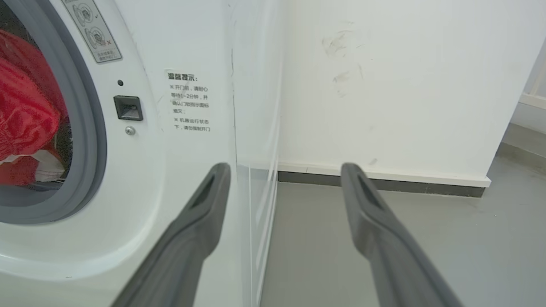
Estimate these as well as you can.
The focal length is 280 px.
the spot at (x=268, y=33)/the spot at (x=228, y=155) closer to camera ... The spot at (x=228, y=155)
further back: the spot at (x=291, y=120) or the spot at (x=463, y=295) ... The spot at (x=291, y=120)
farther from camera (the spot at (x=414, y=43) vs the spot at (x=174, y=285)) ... The spot at (x=414, y=43)
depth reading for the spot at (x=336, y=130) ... 0.884 m
